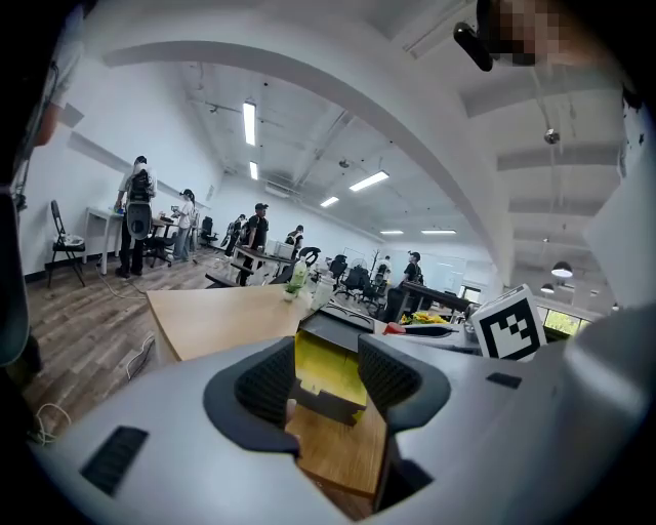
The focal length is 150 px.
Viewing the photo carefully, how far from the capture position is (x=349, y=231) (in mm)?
5895

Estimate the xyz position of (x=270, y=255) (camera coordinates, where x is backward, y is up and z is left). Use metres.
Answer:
(-2.388, 0.108, 0.932)

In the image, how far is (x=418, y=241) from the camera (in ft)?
20.082

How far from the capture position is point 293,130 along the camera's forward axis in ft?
8.804

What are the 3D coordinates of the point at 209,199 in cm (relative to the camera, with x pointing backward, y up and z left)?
(-418.0, 209.3, 392.5)

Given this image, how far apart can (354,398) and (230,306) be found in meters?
0.452

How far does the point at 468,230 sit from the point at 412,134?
539.7 cm

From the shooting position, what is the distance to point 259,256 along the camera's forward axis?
203.1 cm

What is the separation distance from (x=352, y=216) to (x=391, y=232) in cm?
179.9

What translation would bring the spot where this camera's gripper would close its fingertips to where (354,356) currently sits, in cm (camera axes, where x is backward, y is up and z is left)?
(-27.6, -20.6, -6.3)

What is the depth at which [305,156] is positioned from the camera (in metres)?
3.600

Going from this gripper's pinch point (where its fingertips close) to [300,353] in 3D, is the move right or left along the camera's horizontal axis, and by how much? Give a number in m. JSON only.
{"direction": "left", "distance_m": 0.076}

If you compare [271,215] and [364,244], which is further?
[364,244]

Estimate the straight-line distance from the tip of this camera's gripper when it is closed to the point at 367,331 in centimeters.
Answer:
41.0

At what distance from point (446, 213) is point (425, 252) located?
5.683 feet

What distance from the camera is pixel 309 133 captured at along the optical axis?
2.723 m

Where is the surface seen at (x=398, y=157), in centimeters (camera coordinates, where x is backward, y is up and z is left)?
(-280.9, 228.1, -151.1)

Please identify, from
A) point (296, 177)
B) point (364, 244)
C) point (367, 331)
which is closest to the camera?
point (367, 331)

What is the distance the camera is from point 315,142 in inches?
115.81

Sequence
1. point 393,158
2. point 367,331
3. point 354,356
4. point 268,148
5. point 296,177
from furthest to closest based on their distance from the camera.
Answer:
point 296,177 → point 268,148 → point 393,158 → point 367,331 → point 354,356

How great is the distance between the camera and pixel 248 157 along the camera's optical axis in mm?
3853

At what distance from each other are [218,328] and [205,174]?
5.181m

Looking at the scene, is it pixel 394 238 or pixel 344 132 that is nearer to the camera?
pixel 344 132

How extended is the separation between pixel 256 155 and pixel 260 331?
16.681ft

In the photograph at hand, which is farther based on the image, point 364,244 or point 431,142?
point 364,244

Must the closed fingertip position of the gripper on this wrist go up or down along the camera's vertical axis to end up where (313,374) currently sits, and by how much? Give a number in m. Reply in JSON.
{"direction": "down", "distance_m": 0.186}

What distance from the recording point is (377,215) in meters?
6.218
